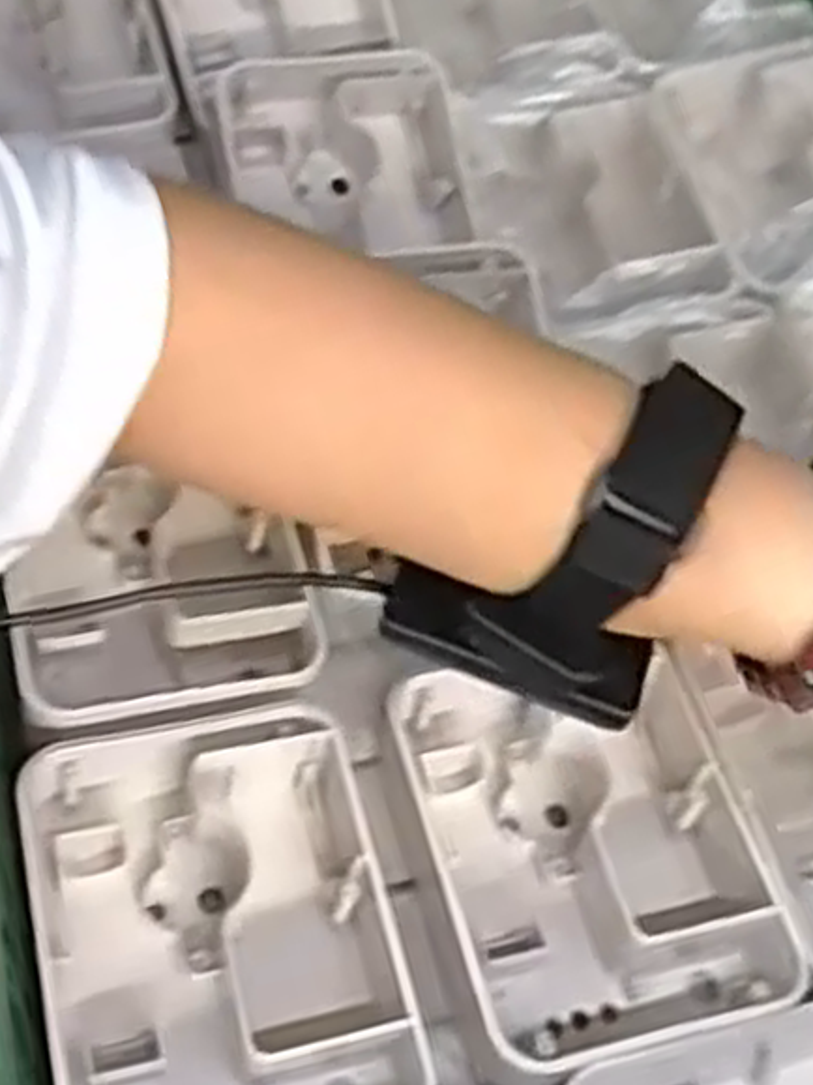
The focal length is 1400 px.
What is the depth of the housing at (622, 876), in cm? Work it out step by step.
Opposite edges: (414, 672), (557, 1084)
True size ≈ 13.9 cm
Apparent size = √((557 - 414)² + (1084 - 672)²) = 436 px
Distance from the camera = focal length · true size / apparent size = 1400 · 13.9 / 436 = 44.6 cm
